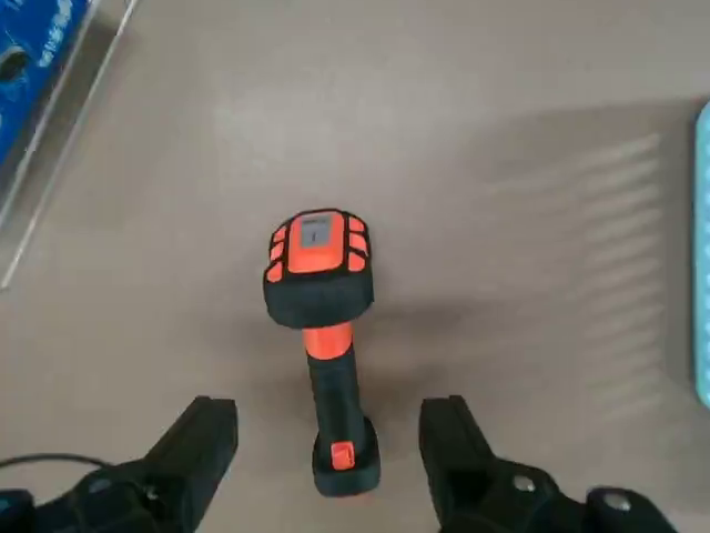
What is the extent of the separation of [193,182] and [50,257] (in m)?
0.130

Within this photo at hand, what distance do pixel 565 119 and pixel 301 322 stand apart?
25.3 centimetres

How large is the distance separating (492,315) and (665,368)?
15.5 centimetres

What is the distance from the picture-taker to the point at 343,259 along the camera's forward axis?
0.849 ft

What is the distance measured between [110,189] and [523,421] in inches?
15.09

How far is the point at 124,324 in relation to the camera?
13.55 inches

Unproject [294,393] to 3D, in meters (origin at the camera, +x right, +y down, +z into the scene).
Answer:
(-0.053, 0.101, 0.355)

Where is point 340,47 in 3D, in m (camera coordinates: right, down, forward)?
(-0.014, -0.167, 0.318)

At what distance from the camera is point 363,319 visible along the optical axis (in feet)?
1.139

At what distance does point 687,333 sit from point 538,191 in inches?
6.87

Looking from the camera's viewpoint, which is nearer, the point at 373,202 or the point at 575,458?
the point at 373,202

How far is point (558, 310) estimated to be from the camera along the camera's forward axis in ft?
1.143

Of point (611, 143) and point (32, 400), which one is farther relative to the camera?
point (32, 400)

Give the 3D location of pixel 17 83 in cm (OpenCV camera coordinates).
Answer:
(-21.5, -11.8, 26.9)

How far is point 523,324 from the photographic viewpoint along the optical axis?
0.350m

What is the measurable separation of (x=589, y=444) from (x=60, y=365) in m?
0.448

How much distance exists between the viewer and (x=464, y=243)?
34.0 cm

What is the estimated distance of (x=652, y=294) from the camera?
347mm

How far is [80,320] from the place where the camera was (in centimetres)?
34.3

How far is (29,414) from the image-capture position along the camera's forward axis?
354 millimetres
